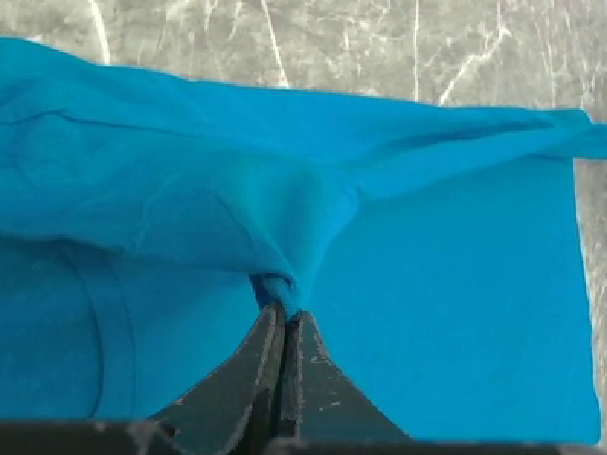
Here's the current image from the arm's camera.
**Need to know the nearer one: point x=90, y=69 or point x=415, y=161. Answer in a sentence.**
Point x=90, y=69 is closer.

**Hey, which is nearer the camera, point x=501, y=144 or point x=133, y=127? Answer in a sentence.**
Pretty sure it's point x=133, y=127.

**Can you tell how far point x=107, y=396 is from the camera? Tell me briefly.**
Estimated at 27.6 cm.

**Need the closer of point x=368, y=214 and point x=73, y=403 to the camera. Answer in a sentence.**
The closer one is point x=73, y=403.

